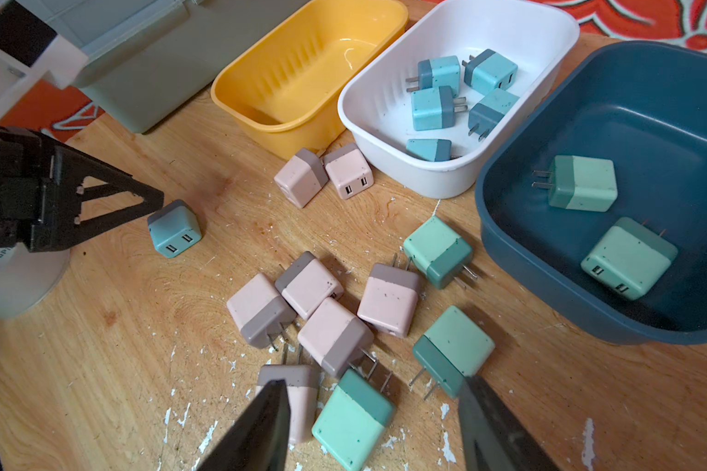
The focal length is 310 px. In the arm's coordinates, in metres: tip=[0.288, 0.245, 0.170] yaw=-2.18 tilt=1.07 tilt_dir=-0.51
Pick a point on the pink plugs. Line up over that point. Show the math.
Pink plugs: pixel (333, 331)
Spot straight below the gripper: (410, 424)
Error right in the image ≈ -0.053 m
Error up in the image ≈ 0.055 m
Image right, in the arm's axes = (cos(yaw), sin(yaw)) = (cos(-2.18), sin(-2.18)) = (-0.572, -0.820)
Image up, in the arm's axes = (-sin(yaw), cos(yaw)) = (0.820, -0.572)
Move = error right × image right + error up × image up = -0.053 × (-0.572, -0.820) + 0.055 × (0.820, -0.572) = (0.075, 0.012) m
Target = tip + move = (0.288, 0.245) + (0.075, 0.012) = (0.363, 0.257) m
Distance to move = √(0.075² + 0.012²) = 0.076 m
Lined up already (within 0.02 m)? 0.076 ≥ 0.02, so no
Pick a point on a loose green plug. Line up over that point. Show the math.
Loose green plug: pixel (354, 422)
Spot straight below the gripper: (410, 424)
Error right in the image ≈ -0.034 m
Error up in the image ≈ 0.000 m
Image right, in the arm's axes = (cos(yaw), sin(yaw)) = (cos(-2.18), sin(-2.18)) = (-0.572, -0.820)
Image up, in the arm's axes = (-sin(yaw), cos(yaw)) = (0.820, -0.572)
Move = error right × image right + error up × image up = -0.034 × (-0.572, -0.820) + 0.000 × (0.820, -0.572) = (0.019, 0.028) m
Target = tip + move = (0.288, 0.245) + (0.019, 0.028) = (0.307, 0.273) m
Distance to move = √(0.019² + 0.028²) = 0.034 m
Lined up already (within 0.02 m)? 0.034 ≥ 0.02, so no
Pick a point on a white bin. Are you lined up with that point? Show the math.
White bin: pixel (418, 182)
Spot straight below the gripper: (410, 424)
Error right in the image ≈ 0.021 m
Error up in the image ≈ 0.177 m
Image right, in the arm's axes = (cos(yaw), sin(yaw)) = (cos(-2.18), sin(-2.18)) = (-0.572, -0.820)
Image up, in the arm's axes = (-sin(yaw), cos(yaw)) = (0.820, -0.572)
Move = error right × image right + error up × image up = 0.021 × (-0.572, -0.820) + 0.177 × (0.820, -0.572) = (0.133, -0.118) m
Target = tip + move = (0.288, 0.245) + (0.133, -0.118) = (0.421, 0.127) m
Distance to move = √(0.133² + (-0.118)²) = 0.178 m
Lined up (within 0.02 m)? 0.178 ≥ 0.02, so no
